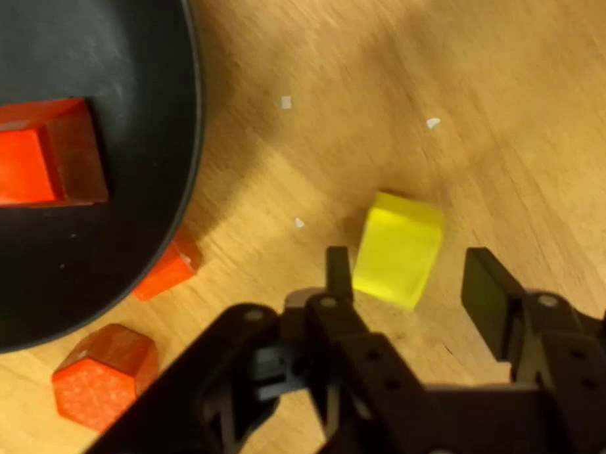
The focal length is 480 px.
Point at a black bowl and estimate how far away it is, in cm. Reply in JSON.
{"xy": [18, 271], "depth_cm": 18.3}
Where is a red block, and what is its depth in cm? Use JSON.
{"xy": [18, 155], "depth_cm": 15.6}
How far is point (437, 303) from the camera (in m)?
0.225
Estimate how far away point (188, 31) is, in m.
0.123
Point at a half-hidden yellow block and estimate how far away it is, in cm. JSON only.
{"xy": [403, 228], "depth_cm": 17.4}
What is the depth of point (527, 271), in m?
0.219
